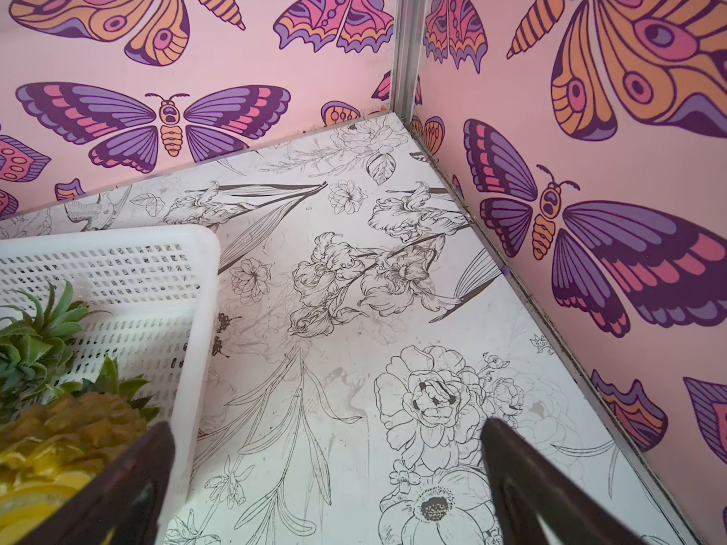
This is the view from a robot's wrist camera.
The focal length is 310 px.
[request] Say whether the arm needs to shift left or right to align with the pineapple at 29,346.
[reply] Easy: left.
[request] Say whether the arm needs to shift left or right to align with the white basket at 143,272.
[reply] Easy: left.
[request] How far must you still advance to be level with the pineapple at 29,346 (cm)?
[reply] 17.3 cm along the approach axis.
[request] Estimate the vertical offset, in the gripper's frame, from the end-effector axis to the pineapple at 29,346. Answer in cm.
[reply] Move 11.7 cm down.
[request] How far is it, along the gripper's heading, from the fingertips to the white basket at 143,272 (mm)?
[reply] 242 mm from the fingertips.
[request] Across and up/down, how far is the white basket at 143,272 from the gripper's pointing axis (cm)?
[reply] Shift 20.6 cm left and 7.9 cm down.
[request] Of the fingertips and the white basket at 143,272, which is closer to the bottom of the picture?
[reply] The fingertips are nearer the bottom of the picture than the white basket at 143,272.
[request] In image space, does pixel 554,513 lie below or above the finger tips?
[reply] Pixel 554,513 appears below the finger tips in the image.
